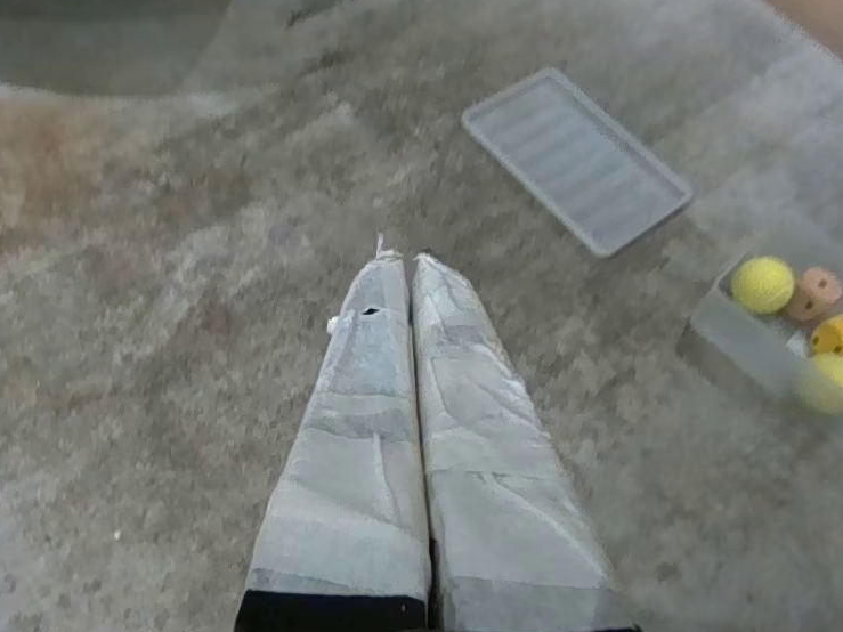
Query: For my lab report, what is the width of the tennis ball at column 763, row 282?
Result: 6.5 cm, roughly.
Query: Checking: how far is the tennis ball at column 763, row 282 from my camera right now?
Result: 82.0 cm or so.
